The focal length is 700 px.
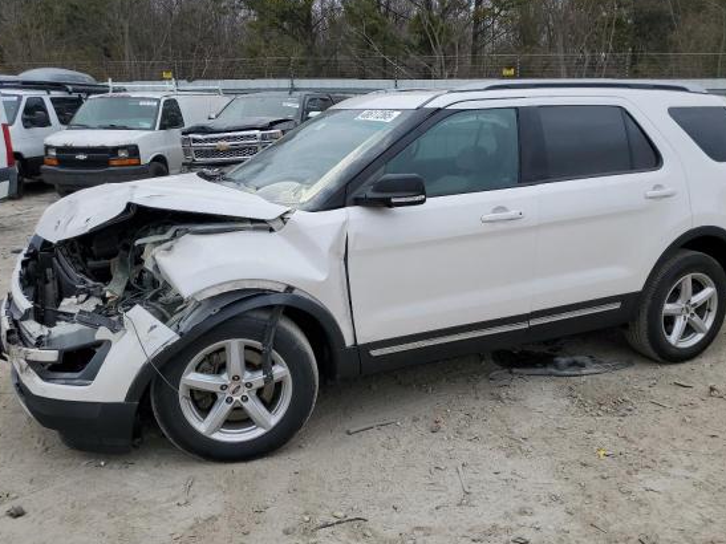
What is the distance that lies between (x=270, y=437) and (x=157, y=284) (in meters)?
0.92

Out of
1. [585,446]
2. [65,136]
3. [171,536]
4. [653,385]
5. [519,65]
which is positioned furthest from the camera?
[519,65]

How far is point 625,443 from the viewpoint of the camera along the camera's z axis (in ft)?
11.9

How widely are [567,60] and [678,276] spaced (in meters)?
17.2

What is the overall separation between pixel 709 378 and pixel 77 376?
12.2 feet

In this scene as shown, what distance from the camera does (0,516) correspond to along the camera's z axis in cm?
311

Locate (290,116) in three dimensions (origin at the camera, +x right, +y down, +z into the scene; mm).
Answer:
(-1247, -2670, 11965)

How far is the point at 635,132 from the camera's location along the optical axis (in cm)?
431

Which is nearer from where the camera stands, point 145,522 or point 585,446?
point 145,522

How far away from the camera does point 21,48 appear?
27.4 meters

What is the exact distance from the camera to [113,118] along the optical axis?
12.4 meters

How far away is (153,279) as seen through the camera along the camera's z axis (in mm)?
3485

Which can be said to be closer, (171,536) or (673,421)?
(171,536)

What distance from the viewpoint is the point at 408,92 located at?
168 inches

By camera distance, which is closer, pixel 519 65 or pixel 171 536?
pixel 171 536

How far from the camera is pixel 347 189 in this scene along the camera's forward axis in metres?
3.54

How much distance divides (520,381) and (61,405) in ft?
8.66

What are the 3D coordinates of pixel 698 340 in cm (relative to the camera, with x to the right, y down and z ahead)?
(226, 46, 465)

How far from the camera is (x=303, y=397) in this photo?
3.45 metres

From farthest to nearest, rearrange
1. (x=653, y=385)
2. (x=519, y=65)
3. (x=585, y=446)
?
(x=519, y=65) → (x=653, y=385) → (x=585, y=446)

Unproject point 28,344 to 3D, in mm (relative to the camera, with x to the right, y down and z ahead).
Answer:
(-1567, 338, 3337)

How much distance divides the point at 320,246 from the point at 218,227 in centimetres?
50

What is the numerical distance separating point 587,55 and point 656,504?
20.0 metres
